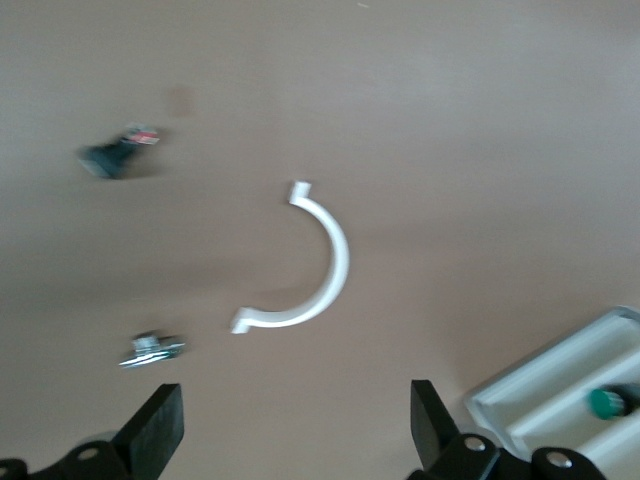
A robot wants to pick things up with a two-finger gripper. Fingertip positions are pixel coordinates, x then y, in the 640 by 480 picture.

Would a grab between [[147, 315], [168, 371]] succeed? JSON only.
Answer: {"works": true}

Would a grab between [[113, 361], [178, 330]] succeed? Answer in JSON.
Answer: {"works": true}

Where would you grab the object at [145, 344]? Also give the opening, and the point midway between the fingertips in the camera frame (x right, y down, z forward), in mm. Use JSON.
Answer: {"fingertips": [[143, 325], [157, 365]], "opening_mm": 55, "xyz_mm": [-207, 121, 462]}

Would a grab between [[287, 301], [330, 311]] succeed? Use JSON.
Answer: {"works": false, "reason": "slips"}

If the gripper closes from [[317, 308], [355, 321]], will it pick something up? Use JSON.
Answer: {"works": false, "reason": "finger_hits_object"}

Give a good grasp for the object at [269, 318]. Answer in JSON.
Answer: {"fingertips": [[319, 278], [343, 287]]}

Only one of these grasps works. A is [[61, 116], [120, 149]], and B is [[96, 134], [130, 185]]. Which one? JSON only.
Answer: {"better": "B", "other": "finger_hits_object"}

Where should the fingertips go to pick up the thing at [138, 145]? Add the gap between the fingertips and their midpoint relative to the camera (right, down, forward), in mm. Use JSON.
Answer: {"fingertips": [[117, 114], [130, 191]], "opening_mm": 76, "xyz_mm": [-201, -91, 389]}

